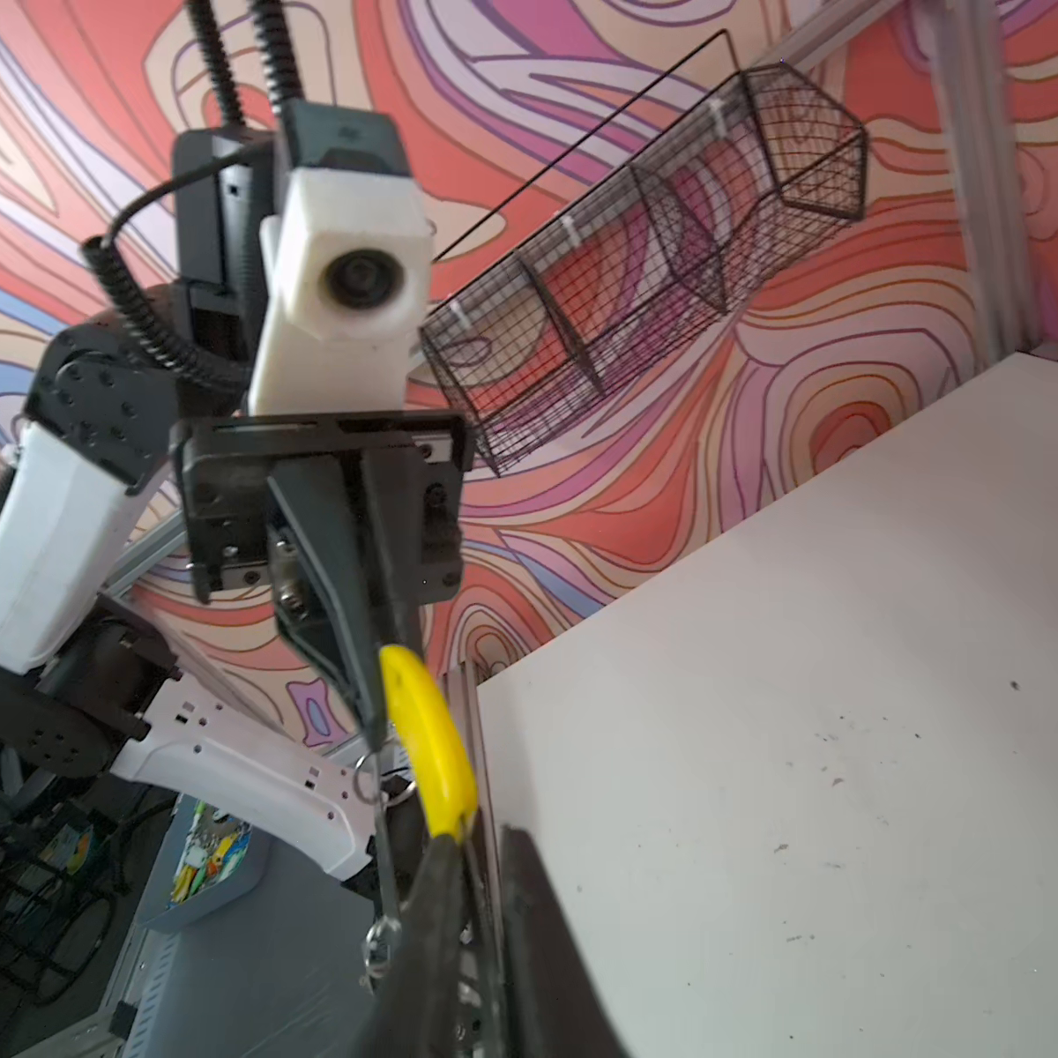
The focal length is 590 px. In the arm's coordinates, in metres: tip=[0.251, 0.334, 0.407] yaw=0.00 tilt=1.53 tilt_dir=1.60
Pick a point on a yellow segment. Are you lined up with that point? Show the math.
Yellow segment: pixel (421, 718)
Going straight down, the gripper lands: below the image
Error right in the image ≈ -0.007 m
Error up in the image ≈ 0.028 m
Image right, in the arm's axes = (cos(yaw), sin(yaw)) = (cos(0.00), sin(0.00)) = (1.000, 0.000)
Image up, in the arm's axes = (-sin(yaw), cos(yaw)) = (0.000, 1.000)
Move = error right × image right + error up × image up = -0.007 × (1.000, 0.000) + 0.028 × (0.000, 1.000) = (-0.007, 0.028) m
New position = tip + move = (0.251, 0.334) + (-0.007, 0.028) = (0.244, 0.362) m
Distance to move = √((-0.007)² + 0.028²) = 0.029 m
Lined up (within 0.02 m)? 0.029 ≥ 0.02, so no
